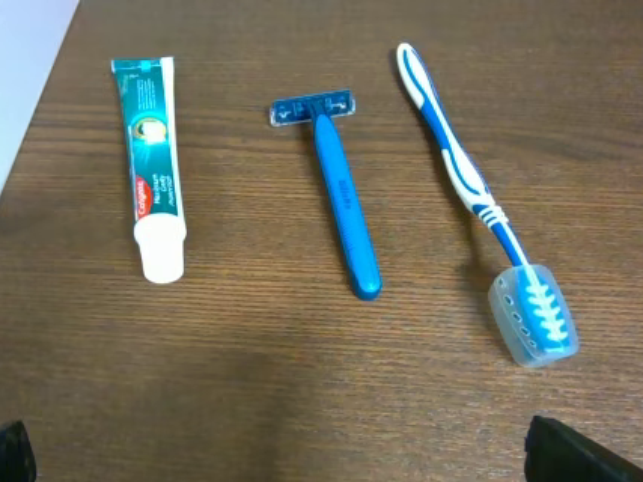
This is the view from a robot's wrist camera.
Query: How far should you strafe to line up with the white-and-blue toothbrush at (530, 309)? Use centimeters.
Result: Right: 9.4 cm.
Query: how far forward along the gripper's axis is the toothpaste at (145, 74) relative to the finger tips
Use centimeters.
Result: Approximately 21.1 cm.
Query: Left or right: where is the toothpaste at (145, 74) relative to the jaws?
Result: Left.
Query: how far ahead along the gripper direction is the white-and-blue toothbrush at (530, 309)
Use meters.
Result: Approximately 0.081 m.
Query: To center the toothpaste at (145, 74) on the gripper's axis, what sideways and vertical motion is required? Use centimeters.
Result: Left: 6.7 cm, then up: 5.8 cm.
